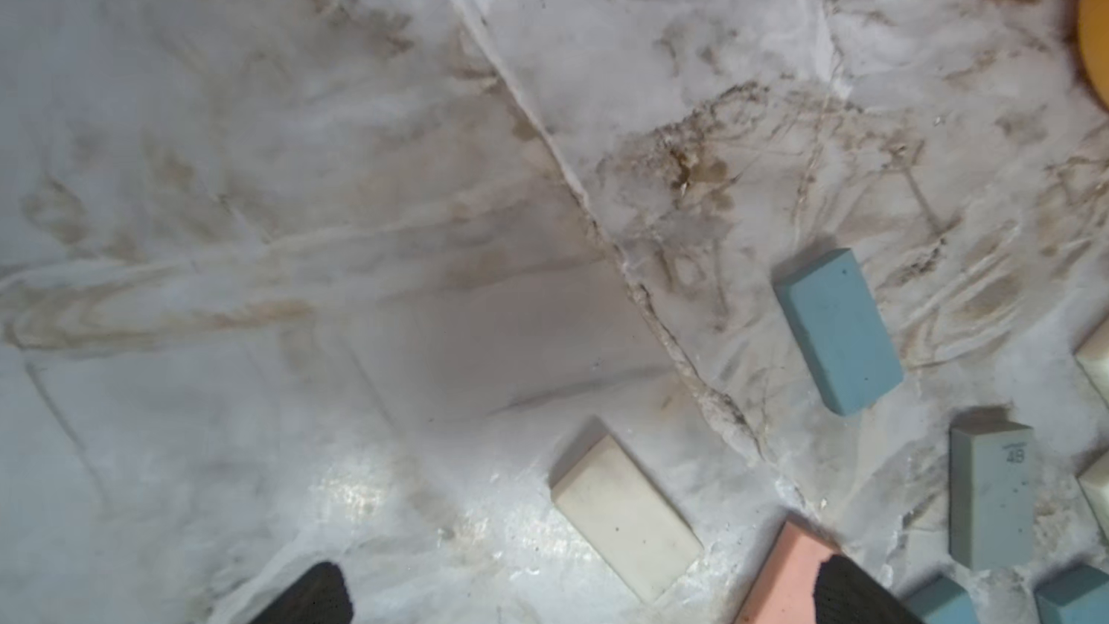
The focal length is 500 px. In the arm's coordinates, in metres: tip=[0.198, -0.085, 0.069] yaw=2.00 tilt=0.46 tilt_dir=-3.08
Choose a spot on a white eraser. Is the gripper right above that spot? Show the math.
White eraser: at (625, 507)
Spot straight below the gripper: (547, 463)
Gap right in the picture ~ 0.025 m
Gap up in the picture ~ -0.015 m
Picture right, in the arm's axes = (cos(yaw), sin(yaw)) = (cos(2.00), sin(2.00)) = (-0.416, 0.909)
Picture up, in the arm's axes = (-sin(yaw), cos(yaw)) = (-0.909, -0.416)
Move = gap right * picture right + gap up * picture up = 0.025 * (-0.416, 0.909) + (-0.015) * (-0.909, -0.416) = (0.003, 0.029) m
New position = tip + move = (0.198, -0.085) + (0.003, 0.029) = (0.201, -0.056) m
Distance to move = sqrt(0.003**2 + 0.029**2) = 0.029 m
Lined up (within 0.02 m)? 0.029 >= 0.02, so no
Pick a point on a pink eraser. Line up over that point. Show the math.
Pink eraser: at (773, 610)
Spot straight below the gripper: (547, 463)
Gap right in the picture ~ 0.070 m
Gap up in the picture ~ -0.044 m
Picture right, in the arm's axes = (cos(yaw), sin(yaw)) = (cos(2.00), sin(2.00)) = (-0.416, 0.909)
Picture up, in the arm's axes = (-sin(yaw), cos(yaw)) = (-0.909, -0.416)
Move = gap right * picture right + gap up * picture up = 0.070 * (-0.416, 0.909) + (-0.044) * (-0.909, -0.416) = (0.011, 0.082) m
New position = tip + move = (0.198, -0.085) + (0.011, 0.082) = (0.209, -0.003) m
Distance to move = sqrt(0.011**2 + 0.082**2) = 0.083 m
Lined up to begin with (within 0.02 m)? 0.083 >= 0.02, so no
